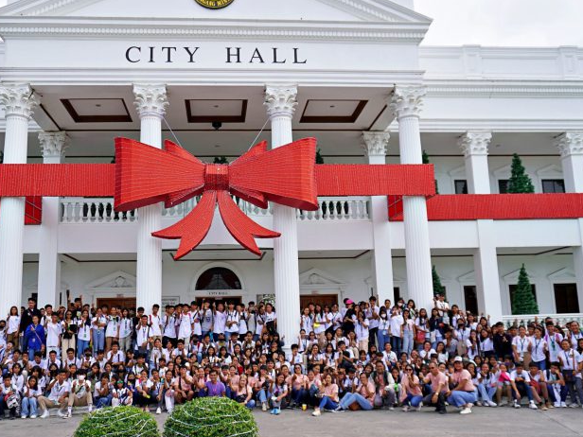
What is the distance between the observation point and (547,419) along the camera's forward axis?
974 cm

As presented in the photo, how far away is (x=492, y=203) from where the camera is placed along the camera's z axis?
1856 centimetres

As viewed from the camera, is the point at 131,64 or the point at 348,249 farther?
the point at 348,249

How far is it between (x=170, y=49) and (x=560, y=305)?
680 inches

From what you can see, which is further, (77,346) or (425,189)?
(425,189)

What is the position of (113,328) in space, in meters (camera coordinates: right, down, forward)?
(-4.20, 2.59, 12.27)

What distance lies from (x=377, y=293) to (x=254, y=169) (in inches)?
239

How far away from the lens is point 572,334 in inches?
486

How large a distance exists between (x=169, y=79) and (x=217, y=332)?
6972 mm

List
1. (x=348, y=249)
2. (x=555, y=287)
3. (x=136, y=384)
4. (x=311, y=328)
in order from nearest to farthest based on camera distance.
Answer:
(x=136, y=384) < (x=311, y=328) < (x=348, y=249) < (x=555, y=287)

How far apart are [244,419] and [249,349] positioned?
6.77 metres

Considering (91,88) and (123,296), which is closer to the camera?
(91,88)

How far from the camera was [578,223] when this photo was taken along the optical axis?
19.0m

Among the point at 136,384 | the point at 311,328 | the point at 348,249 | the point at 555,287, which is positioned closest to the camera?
the point at 136,384

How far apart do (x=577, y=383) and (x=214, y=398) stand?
872cm

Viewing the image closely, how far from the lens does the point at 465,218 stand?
1831cm

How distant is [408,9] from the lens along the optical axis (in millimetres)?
15489

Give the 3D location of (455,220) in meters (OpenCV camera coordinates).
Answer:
(5.44, 0.09, 18.36)

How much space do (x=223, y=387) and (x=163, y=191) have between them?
18.0 feet

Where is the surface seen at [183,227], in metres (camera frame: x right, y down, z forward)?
(-2.82, 0.23, 13.80)

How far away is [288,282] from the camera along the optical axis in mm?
14096

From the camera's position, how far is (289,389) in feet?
35.4

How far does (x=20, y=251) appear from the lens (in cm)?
1366
